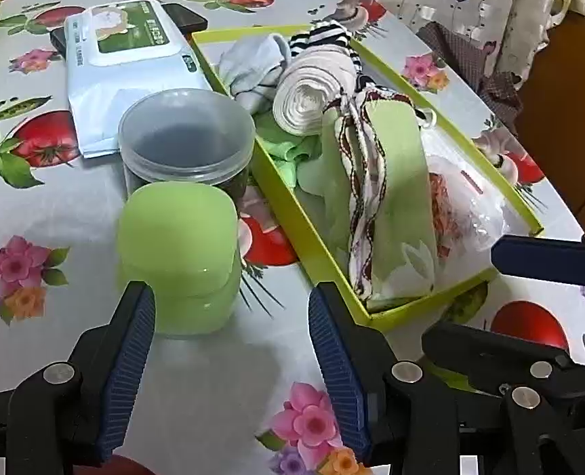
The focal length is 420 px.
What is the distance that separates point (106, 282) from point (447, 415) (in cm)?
18.1

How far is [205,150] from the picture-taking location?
199 millimetres

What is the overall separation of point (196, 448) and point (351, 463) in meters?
0.069

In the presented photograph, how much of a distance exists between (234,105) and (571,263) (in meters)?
0.187

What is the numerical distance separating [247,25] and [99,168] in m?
0.277

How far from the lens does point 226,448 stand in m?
0.164

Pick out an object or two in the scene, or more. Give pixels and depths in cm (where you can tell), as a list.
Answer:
- clear tub (186, 142)
- white roll (305, 98): 23.6 cm
- yellow-green tray (426, 301): 20.1 cm
- wipes pack (129, 57): 22.9 cm
- green jar (179, 257): 15.0 cm
- folded green cloth (397, 194): 20.7 cm

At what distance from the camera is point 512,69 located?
0.838m

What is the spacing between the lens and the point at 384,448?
0.241 feet

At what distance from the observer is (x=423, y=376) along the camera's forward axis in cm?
8.3

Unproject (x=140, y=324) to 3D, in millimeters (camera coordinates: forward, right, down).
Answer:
(103, -39, 24)

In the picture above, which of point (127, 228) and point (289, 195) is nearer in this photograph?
point (127, 228)

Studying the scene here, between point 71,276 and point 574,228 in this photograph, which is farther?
point 574,228

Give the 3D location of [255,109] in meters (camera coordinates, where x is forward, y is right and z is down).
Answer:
(0.285, -0.025, -0.091)

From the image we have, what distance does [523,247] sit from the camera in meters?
0.166

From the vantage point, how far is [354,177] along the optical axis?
0.201 m

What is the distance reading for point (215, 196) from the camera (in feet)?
0.562
